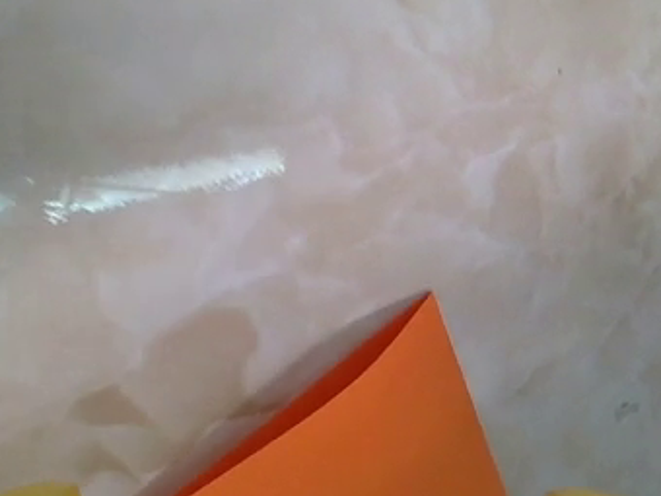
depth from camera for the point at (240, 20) approximately 15.1 cm
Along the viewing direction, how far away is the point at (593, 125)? approximately 22.8 cm
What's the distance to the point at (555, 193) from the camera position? approximately 21.9 cm
